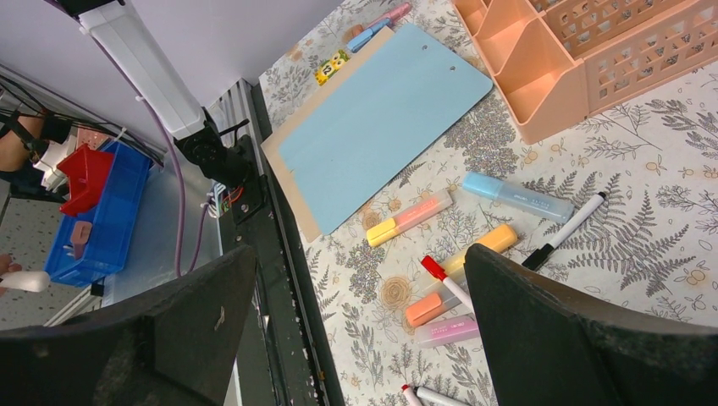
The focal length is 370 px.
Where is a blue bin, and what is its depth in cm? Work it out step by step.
Location: (113, 215)
Edge pixels: (77, 286), (126, 146)
Apparent span = √((126 - 77)² + (286 - 146)²) = 148 px
Physical span ≈ 34.7 cm
Distance from the camera = focal length · physical span / apparent span = 370 · 34.7 / 148 = 86.8 cm
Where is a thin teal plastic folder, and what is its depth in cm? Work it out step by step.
Location: (415, 88)
Edge pixels: (300, 190), (453, 52)
Apparent span = √((453 - 300)² + (190 - 52)²) = 206 px
Physical span ≈ 30.8 cm
Distance from the camera = focal length · physical span / apparent span = 370 · 30.8 / 206 = 55.3 cm
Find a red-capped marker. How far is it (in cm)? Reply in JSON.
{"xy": [429, 264], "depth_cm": 39.7}
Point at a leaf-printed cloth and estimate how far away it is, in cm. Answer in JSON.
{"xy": [637, 258], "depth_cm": 32.4}
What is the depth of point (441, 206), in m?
0.440
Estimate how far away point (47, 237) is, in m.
2.076
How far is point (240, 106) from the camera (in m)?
0.816
